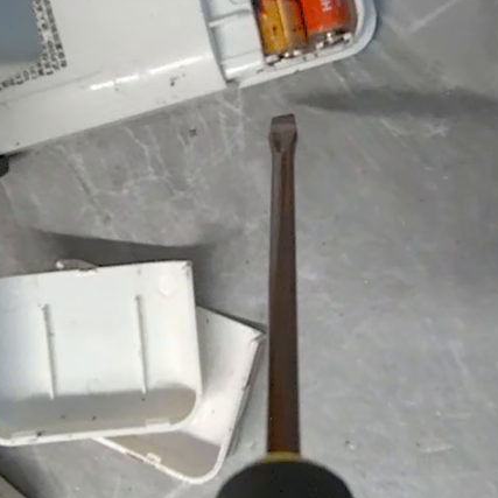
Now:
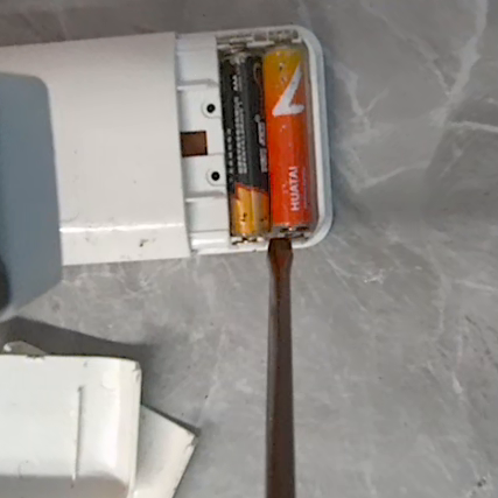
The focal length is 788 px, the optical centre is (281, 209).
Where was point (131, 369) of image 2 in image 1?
[184, 271]
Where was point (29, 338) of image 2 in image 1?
[82, 255]
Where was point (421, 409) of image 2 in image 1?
out of view
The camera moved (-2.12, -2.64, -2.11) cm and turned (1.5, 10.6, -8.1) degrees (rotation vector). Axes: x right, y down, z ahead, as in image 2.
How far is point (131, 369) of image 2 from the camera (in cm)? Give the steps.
Same point in image 1: (184, 271)
Lens distortion: small, but non-square pixels can throw off triangulation
Estimated depth ≈ 20.6 cm
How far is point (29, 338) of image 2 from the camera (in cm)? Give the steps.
Same point in image 1: (82, 255)
Lens distortion: small, but non-square pixels can throw off triangulation
Estimated depth ≈ 21.6 cm
